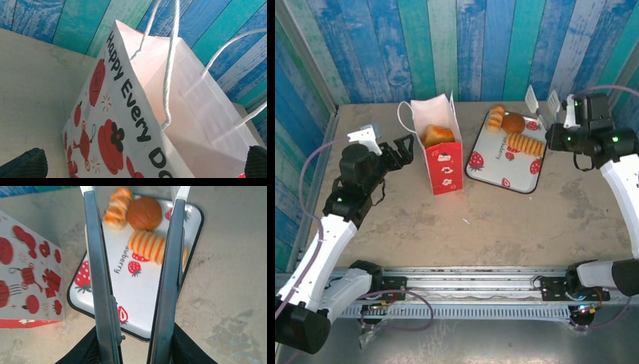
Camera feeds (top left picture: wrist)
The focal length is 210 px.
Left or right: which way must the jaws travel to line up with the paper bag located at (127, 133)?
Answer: left
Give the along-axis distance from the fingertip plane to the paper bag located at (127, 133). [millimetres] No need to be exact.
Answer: roughly 85 mm
